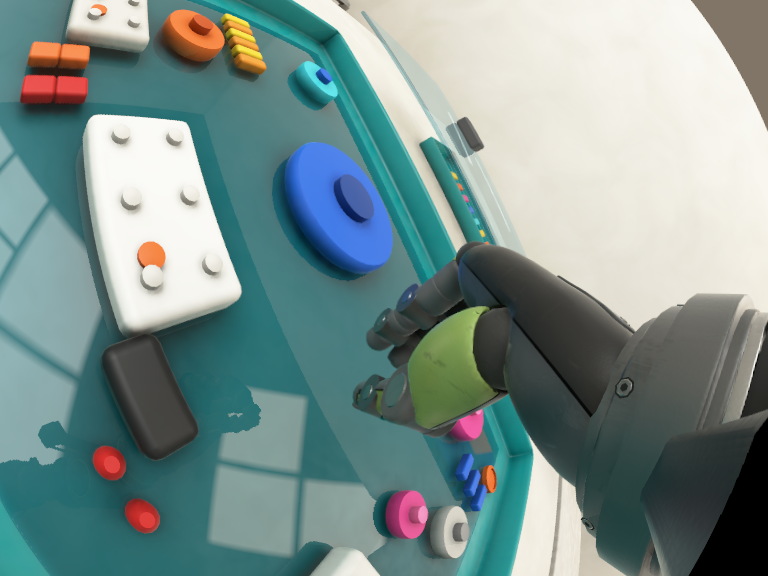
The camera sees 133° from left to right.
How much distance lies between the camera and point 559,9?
1200 mm

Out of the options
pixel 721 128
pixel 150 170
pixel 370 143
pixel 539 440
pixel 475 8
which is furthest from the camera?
pixel 475 8

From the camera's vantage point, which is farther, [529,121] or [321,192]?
[529,121]

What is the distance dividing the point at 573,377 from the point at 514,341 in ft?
0.07

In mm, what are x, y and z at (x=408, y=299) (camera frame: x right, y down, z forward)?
(12, 6, 158)

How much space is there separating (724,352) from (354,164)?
0.41m

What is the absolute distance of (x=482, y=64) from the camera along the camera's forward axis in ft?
4.91

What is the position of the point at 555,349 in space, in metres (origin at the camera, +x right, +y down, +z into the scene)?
(0.037, 0.013, 0.065)

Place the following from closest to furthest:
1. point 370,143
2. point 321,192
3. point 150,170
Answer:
point 150,170 < point 321,192 < point 370,143

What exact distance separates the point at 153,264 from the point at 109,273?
0.081 ft

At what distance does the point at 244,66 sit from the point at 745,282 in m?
2.31

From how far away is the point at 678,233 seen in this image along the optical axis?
122.8cm

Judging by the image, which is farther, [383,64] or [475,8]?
[475,8]

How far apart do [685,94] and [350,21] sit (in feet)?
5.68

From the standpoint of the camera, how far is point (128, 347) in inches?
4.77

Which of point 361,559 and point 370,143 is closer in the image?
point 361,559

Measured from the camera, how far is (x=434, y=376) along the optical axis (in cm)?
9.4

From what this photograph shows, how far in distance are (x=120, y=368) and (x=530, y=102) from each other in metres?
1.90

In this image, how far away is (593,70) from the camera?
1236 mm

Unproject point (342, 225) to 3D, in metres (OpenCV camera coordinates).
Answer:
(-0.041, -0.061, 0.317)

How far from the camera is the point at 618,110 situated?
1.24 metres

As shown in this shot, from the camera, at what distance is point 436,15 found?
1515 mm

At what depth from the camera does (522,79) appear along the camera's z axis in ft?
4.68
